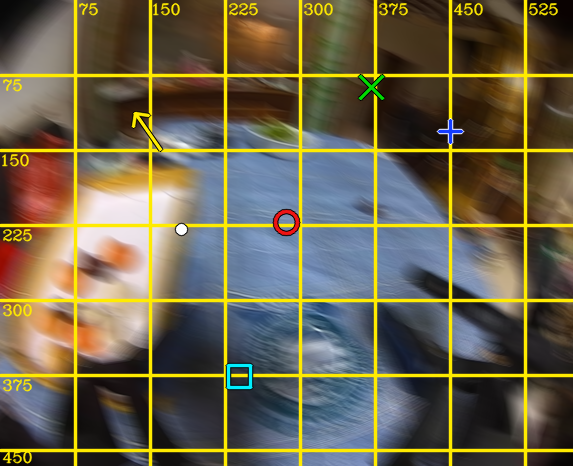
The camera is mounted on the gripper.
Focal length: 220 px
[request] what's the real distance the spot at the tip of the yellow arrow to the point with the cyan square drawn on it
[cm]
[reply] Roughly 143 cm.
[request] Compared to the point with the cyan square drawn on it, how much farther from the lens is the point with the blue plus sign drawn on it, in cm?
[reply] The point with the blue plus sign drawn on it sits 225 cm further back.
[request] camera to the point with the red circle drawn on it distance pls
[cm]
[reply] The point with the red circle drawn on it sits about 34 cm away.
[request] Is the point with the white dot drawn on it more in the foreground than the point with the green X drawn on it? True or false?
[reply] true
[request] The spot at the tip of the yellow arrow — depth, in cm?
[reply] Roughly 92 cm.
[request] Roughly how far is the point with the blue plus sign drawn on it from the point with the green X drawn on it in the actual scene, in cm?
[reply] It comes to 205 cm.
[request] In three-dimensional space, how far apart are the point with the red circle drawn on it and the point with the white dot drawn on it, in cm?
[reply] roughly 16 cm
